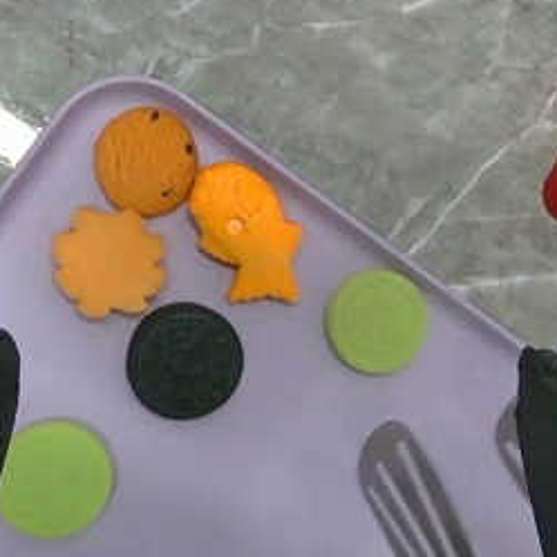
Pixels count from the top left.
in this photo, which way does the green disc at (x=57, y=486) have to slide to end up at the black disc at (x=184, y=352): right or left?
Options: left | right
right
I'm curious, is the black disc at (x=184, y=352) wider than 0.73 inches?
Options: Yes | No
Yes
Toward the green disc at (x=57, y=486), does the black disc at (x=184, y=352) need to move up or down in the image?
Options: down | up
down
